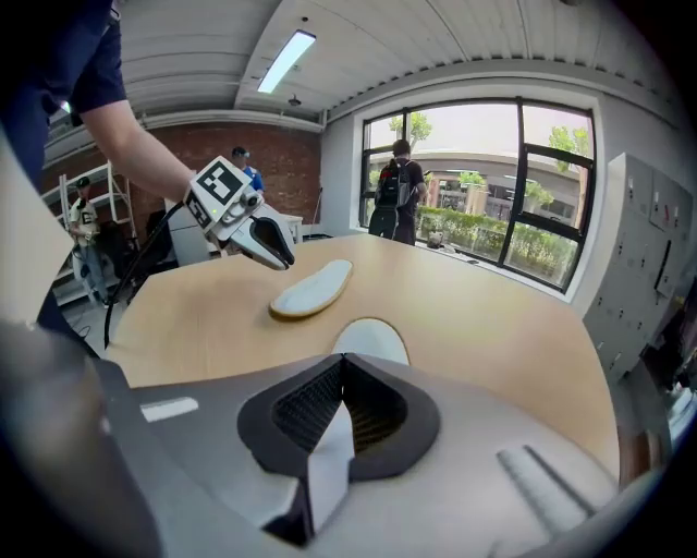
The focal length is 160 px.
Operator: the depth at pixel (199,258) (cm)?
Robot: 209.2
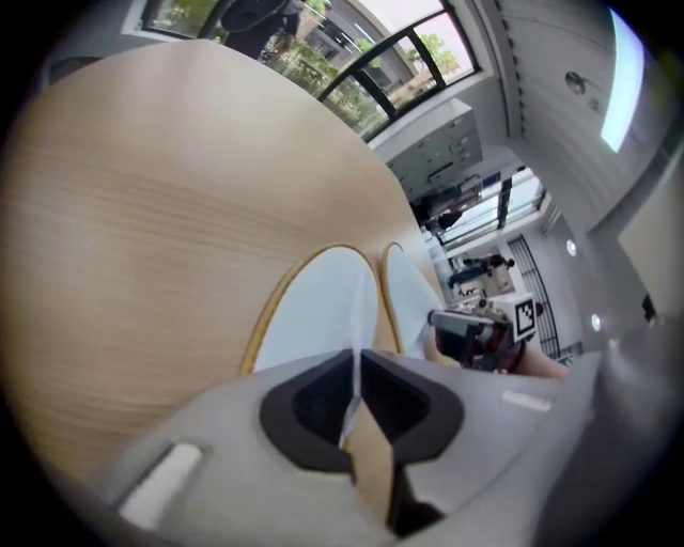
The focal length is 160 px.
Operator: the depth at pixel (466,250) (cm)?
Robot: 493.5
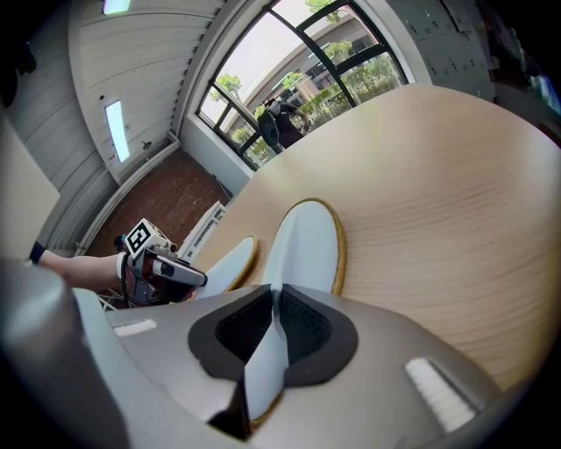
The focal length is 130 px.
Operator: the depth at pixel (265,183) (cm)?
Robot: 49.3
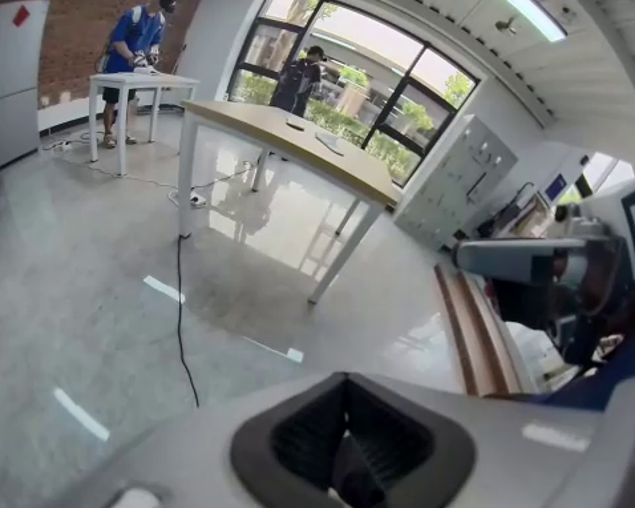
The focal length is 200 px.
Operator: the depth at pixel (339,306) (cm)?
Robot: 118.1
